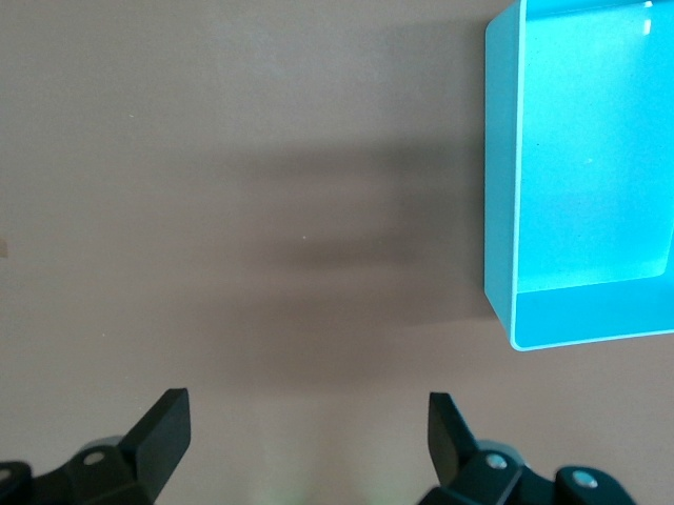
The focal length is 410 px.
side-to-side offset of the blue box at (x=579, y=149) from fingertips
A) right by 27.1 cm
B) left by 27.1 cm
A) right by 27.1 cm
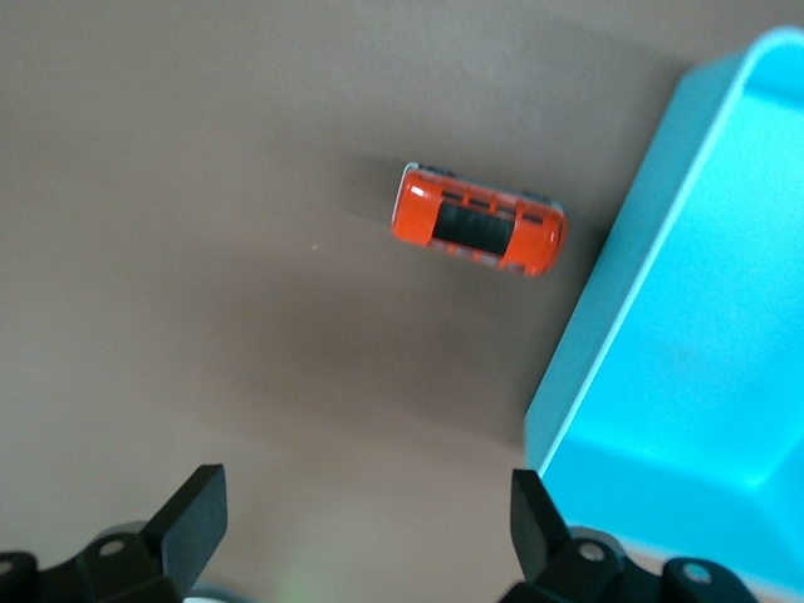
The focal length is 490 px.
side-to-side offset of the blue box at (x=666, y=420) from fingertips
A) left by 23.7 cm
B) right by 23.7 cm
B) right by 23.7 cm
